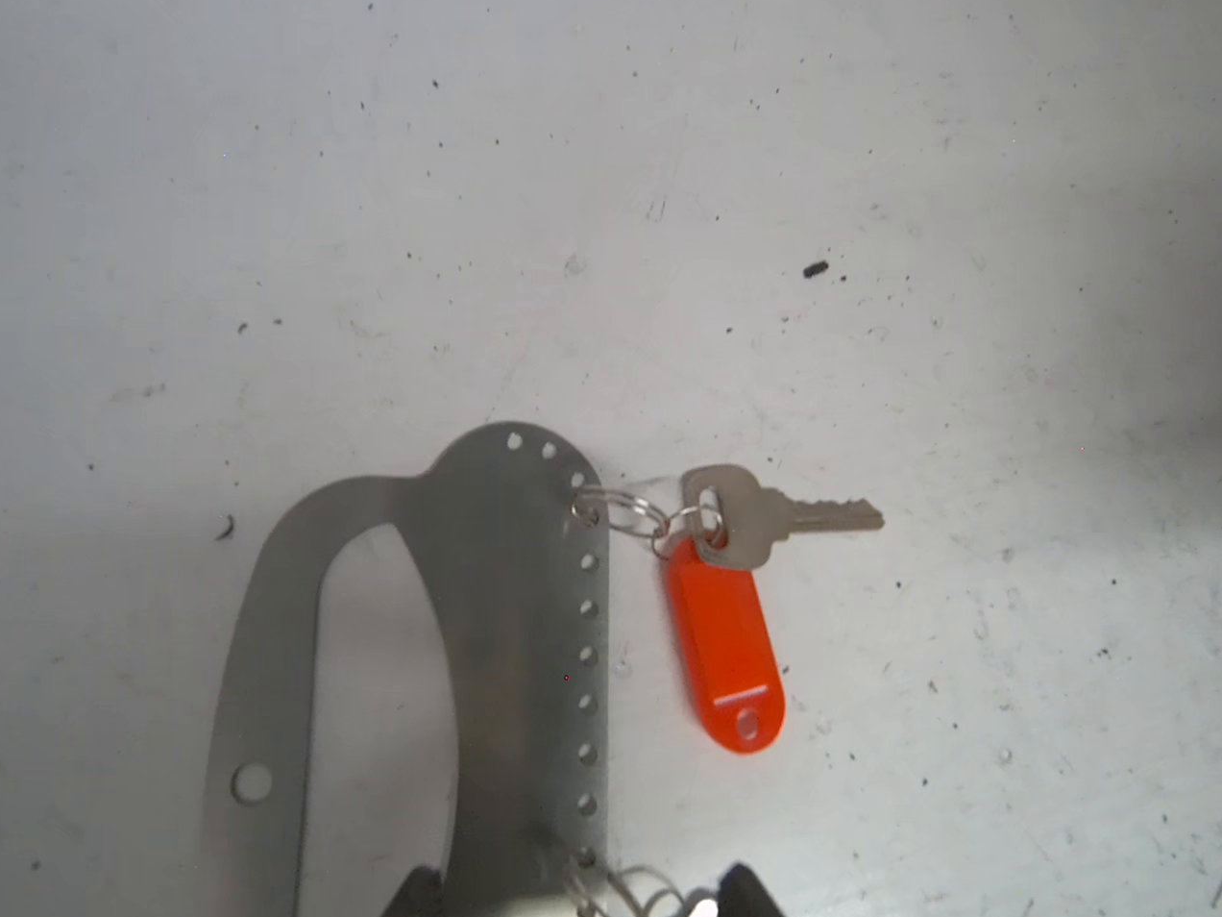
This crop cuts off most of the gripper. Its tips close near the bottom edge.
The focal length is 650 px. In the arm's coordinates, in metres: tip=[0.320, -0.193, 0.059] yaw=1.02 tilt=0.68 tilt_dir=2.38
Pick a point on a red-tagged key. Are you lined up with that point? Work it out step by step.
Red-tagged key: at (727, 651)
Spot straight below the gripper: (527, 819)
Gap right in the image ≈ 0.046 m
Gap up in the image ≈ 0.034 m
Image right, in the arm's axes = (cos(yaw), sin(yaw)) = (cos(1.02), sin(1.02)) = (0.523, 0.852)
Image up, in the arm's axes = (-sin(yaw), cos(yaw)) = (-0.852, 0.523)
Move = gap right · image right + gap up · image up = 0.046 · (0.523, 0.852) + 0.034 · (-0.852, 0.523) = (-0.005, 0.057) m
Goal = tip + move = (0.320, -0.193) + (-0.005, 0.057) = (0.315, -0.136) m
Length of the move = √((-0.005)² + 0.057²) = 0.057 m
Lined up (within 0.02 m)? 0.057 ≥ 0.02, so no
